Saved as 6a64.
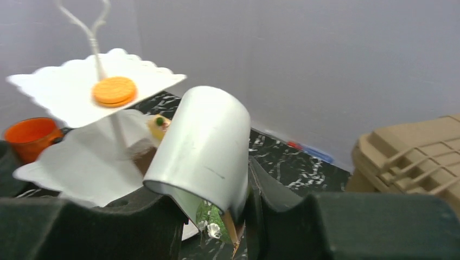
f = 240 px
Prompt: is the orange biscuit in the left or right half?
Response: Left

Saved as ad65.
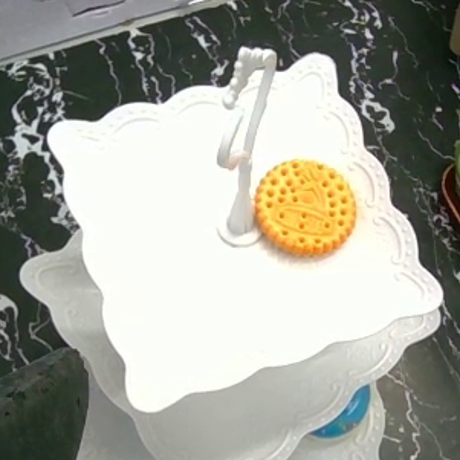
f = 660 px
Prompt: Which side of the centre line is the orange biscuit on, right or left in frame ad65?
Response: Right

